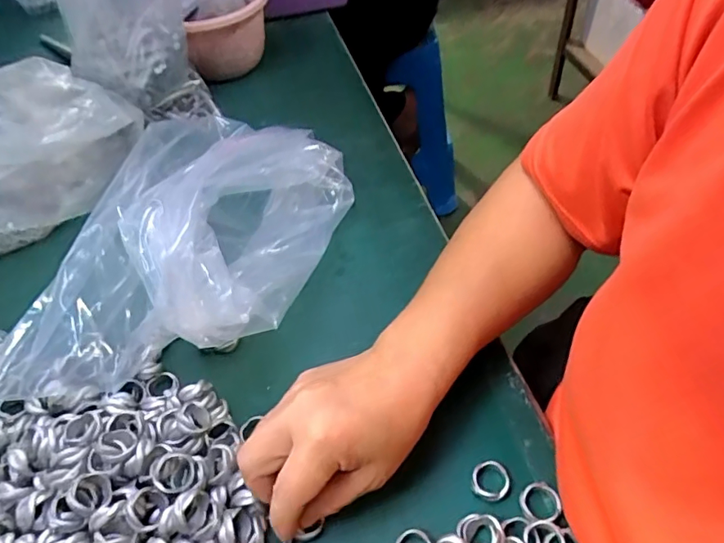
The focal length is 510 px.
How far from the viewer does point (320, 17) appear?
0.702m

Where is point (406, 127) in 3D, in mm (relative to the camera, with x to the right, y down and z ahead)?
(105, -338, 1199)

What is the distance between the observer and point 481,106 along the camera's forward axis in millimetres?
1533

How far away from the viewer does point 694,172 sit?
7.88 inches

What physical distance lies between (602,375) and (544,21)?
1.705 metres

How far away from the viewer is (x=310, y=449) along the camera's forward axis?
10.29 inches

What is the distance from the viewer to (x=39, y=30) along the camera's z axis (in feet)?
2.796

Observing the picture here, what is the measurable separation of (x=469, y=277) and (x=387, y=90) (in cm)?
85.6

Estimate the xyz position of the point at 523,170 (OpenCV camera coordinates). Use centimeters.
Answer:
(10.9, -6.8, 34.7)

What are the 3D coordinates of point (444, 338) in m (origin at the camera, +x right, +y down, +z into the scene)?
(0.049, 0.039, 0.303)

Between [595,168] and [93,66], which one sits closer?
[595,168]

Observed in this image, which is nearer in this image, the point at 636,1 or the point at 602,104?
the point at 602,104

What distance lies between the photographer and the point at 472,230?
349mm

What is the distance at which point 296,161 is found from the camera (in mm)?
446

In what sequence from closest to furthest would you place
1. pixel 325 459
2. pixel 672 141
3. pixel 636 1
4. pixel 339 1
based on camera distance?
1. pixel 672 141
2. pixel 325 459
3. pixel 339 1
4. pixel 636 1

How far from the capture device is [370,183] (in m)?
0.497

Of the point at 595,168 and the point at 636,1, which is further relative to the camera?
the point at 636,1

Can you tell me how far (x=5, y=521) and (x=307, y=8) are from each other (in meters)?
0.659

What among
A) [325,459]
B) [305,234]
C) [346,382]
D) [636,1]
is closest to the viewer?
[325,459]

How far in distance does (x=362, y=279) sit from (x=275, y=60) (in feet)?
1.202

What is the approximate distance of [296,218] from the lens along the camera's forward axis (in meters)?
0.458

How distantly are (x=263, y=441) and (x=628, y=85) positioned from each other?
0.255m

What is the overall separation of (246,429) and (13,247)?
0.336 meters
